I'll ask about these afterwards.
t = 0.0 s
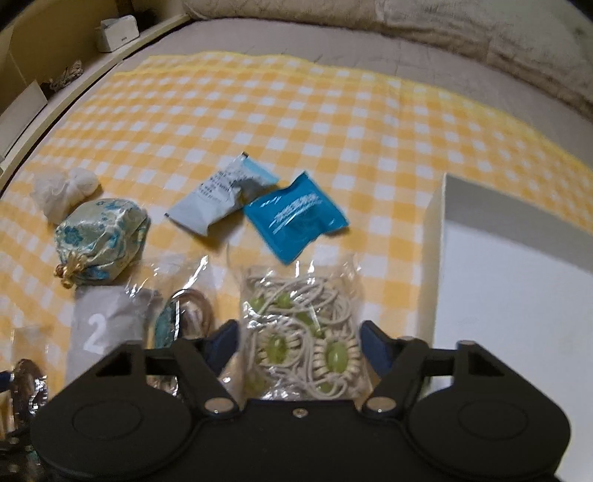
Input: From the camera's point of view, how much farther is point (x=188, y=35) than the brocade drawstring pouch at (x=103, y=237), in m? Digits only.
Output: 0.293
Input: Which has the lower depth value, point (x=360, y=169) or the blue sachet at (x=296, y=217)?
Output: blue sachet at (x=296, y=217)
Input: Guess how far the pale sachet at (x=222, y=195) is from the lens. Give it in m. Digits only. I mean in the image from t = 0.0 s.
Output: 0.217
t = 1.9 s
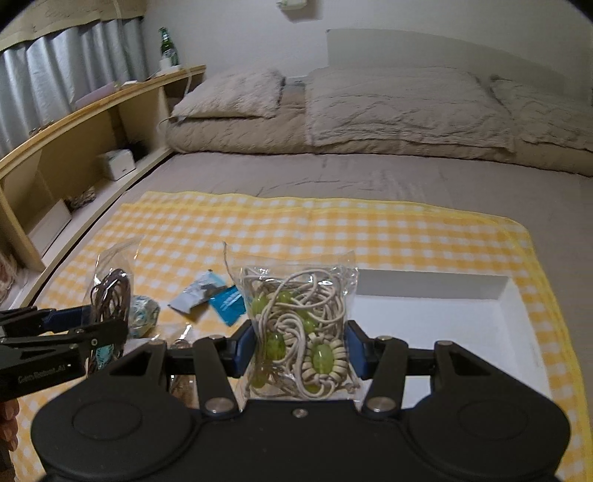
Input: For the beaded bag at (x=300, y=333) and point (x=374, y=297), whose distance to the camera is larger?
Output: point (x=374, y=297)
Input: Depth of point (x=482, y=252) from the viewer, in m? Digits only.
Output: 0.442
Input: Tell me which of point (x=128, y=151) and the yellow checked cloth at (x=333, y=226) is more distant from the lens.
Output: point (x=128, y=151)
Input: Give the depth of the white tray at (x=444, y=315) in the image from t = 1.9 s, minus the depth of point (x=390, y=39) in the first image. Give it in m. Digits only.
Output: -0.106
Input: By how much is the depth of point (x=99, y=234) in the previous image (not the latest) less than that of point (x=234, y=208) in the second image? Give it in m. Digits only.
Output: 0.446
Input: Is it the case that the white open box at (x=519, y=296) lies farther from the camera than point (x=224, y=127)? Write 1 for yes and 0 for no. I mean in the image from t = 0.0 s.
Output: 0
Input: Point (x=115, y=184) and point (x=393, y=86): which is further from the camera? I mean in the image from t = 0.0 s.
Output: point (x=393, y=86)
